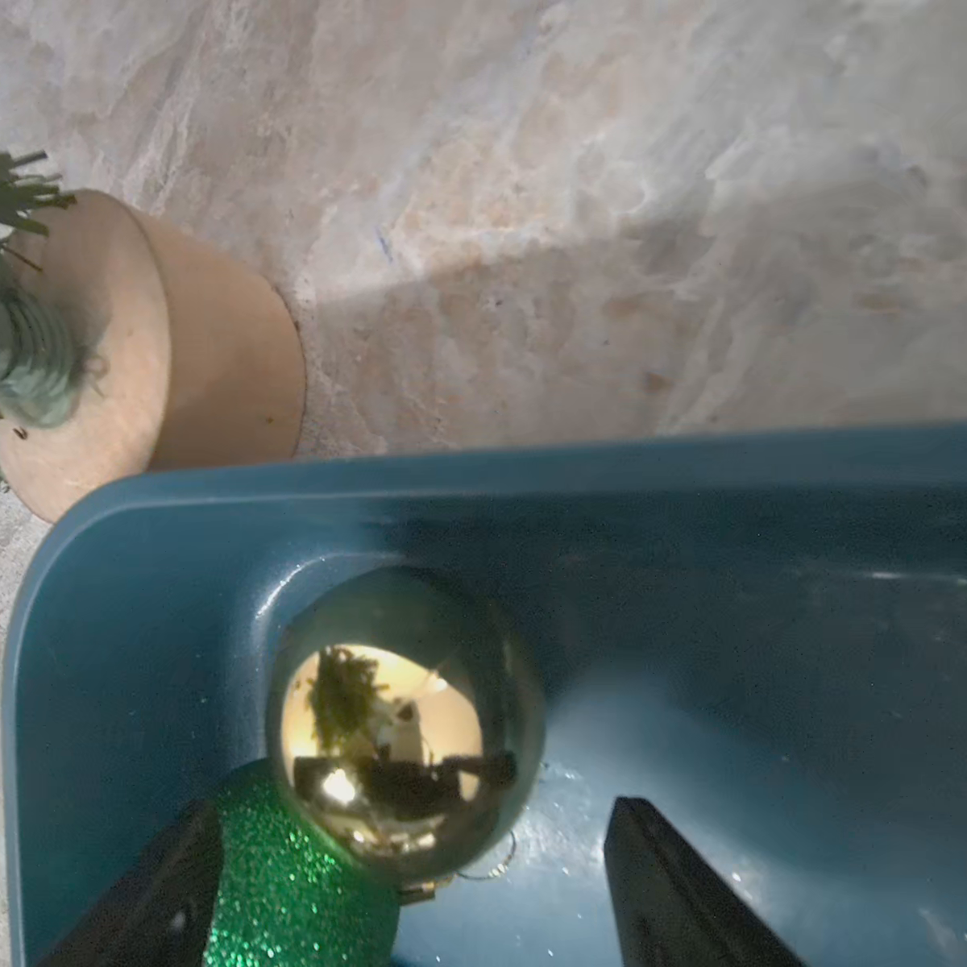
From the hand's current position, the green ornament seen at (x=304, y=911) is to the left.
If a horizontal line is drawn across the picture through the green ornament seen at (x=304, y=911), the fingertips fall above it.
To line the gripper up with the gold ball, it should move 0.1in left and 0.7in up.
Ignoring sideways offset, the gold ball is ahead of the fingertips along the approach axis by 0.3in.
